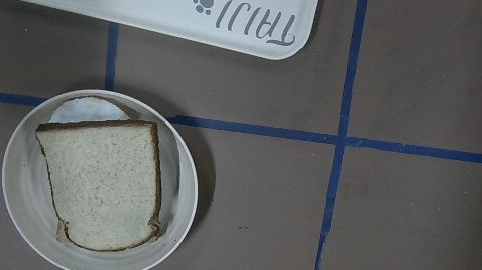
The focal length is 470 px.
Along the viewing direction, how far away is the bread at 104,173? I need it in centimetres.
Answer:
About 47.6 cm.
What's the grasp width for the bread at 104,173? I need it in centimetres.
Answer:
About 11.1 cm.
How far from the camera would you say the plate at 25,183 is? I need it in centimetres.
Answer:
About 49.5 cm.
